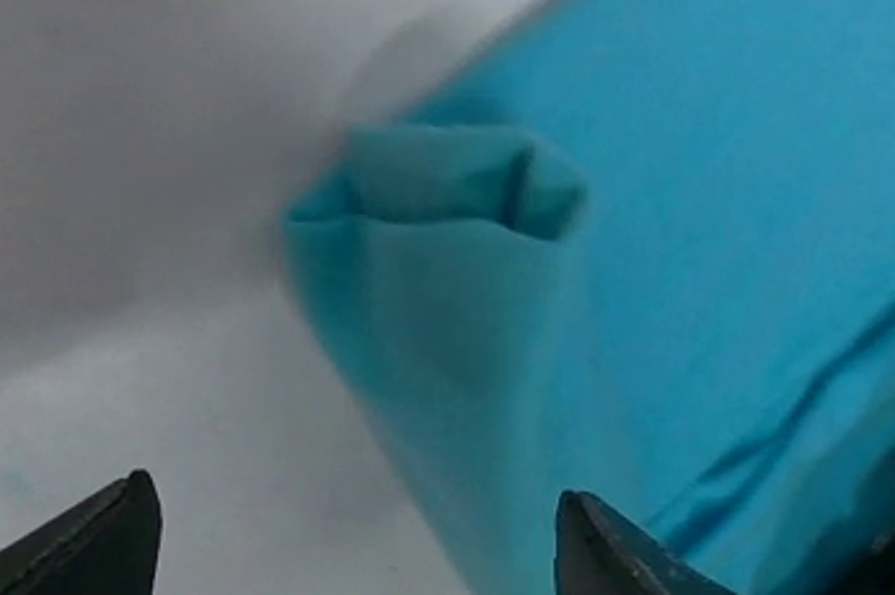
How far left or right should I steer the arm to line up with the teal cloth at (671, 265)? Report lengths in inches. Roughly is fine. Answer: 3 inches right, roughly.
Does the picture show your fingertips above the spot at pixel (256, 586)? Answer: Yes.
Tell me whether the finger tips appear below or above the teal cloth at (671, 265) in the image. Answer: In the image, the finger tips are below the teal cloth at (671, 265).
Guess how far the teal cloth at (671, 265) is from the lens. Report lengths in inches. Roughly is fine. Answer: It's 9 inches away.
